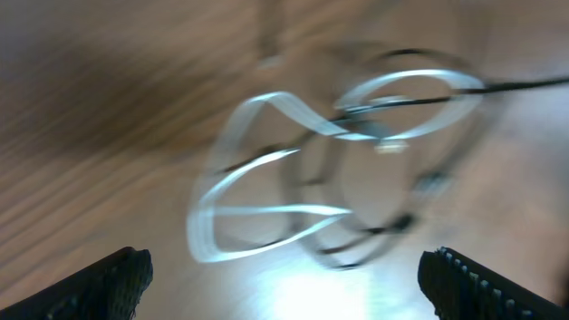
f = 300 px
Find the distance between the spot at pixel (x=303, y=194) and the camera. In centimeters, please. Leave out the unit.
26.8
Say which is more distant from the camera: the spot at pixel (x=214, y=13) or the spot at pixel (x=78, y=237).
spot at pixel (x=214, y=13)
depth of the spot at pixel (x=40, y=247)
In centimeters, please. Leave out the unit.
22.2
